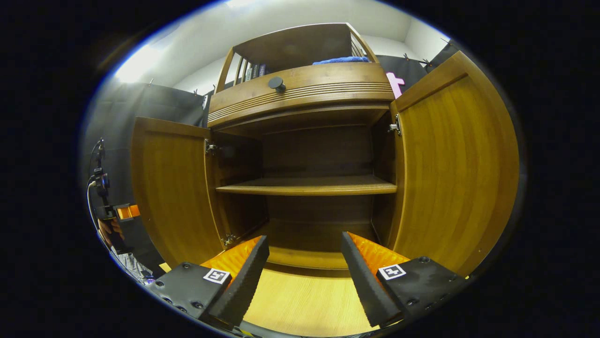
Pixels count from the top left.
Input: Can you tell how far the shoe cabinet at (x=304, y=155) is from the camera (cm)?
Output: Around 74.9 cm
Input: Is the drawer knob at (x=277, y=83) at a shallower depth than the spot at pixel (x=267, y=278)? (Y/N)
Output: Y
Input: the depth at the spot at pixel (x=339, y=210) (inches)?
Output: Around 28.8 in
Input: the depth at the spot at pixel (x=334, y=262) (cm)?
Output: Around 41.2 cm
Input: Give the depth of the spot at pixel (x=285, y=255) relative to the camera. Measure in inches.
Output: Around 18.9 in
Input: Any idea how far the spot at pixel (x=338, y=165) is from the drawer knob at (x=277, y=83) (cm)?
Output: Around 51.5 cm
